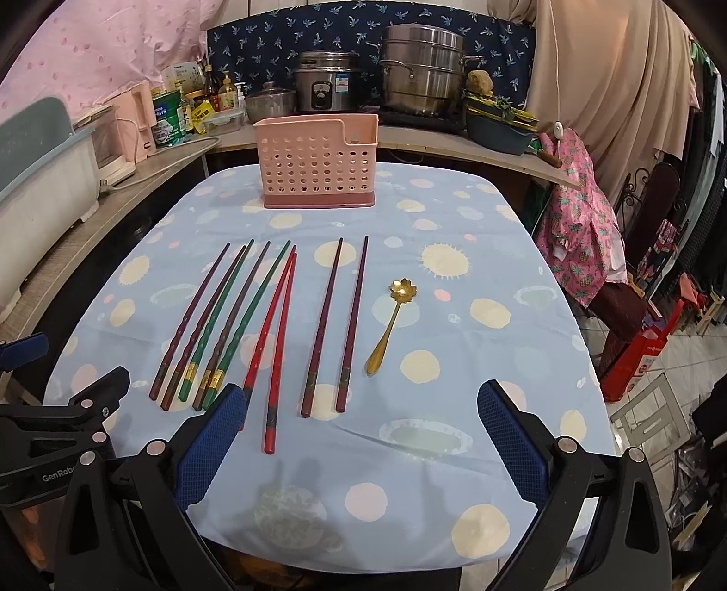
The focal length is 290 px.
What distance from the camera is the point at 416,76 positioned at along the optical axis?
0.661 m

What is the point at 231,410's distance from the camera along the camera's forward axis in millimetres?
92

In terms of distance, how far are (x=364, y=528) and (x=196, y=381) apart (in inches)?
7.55

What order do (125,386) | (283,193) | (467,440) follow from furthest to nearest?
(283,193), (467,440), (125,386)

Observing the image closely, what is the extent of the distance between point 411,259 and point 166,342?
304mm

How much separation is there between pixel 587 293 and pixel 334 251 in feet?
3.011

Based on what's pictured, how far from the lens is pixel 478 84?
0.741 meters

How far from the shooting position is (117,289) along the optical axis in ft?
1.009

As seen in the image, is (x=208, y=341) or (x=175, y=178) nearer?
(x=208, y=341)

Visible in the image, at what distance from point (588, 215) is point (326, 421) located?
996 mm

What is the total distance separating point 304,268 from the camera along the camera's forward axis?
0.337m

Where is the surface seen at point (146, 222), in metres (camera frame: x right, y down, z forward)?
(-0.554, -0.193, 0.563)

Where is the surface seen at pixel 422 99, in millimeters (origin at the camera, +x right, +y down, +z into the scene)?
(180, -607, 724)

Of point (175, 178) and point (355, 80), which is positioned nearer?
point (175, 178)

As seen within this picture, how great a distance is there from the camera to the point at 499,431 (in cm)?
8.7

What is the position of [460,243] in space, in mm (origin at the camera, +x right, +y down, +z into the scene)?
(136, -73, 381)

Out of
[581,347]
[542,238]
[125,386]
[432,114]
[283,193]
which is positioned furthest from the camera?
[542,238]

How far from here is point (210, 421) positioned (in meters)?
0.077

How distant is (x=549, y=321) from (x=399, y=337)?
0.184 metres

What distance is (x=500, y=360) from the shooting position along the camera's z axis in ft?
0.817

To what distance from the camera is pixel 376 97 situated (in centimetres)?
105.5

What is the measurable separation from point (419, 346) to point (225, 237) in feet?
1.035

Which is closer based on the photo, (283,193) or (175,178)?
(283,193)
